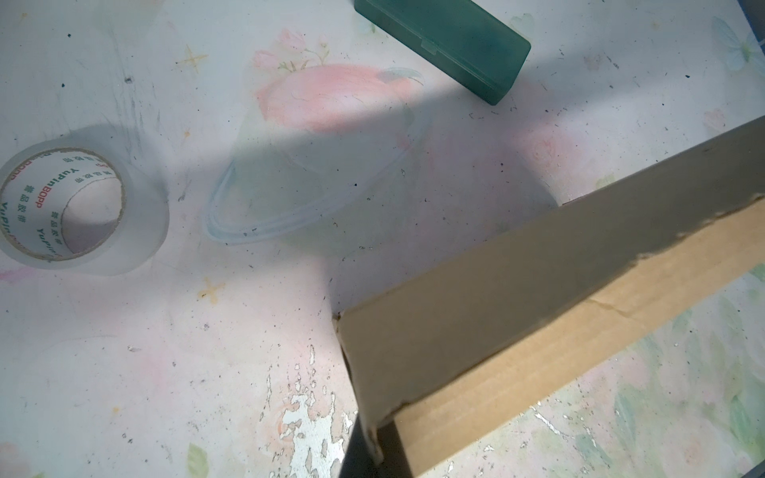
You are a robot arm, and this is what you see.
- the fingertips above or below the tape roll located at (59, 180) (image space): below
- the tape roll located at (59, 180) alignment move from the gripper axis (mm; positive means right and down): [-252, -46]
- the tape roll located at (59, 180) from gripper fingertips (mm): 306
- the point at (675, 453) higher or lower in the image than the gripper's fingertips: lower
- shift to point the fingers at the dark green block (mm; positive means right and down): [91, -167]
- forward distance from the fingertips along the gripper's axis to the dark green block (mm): 306
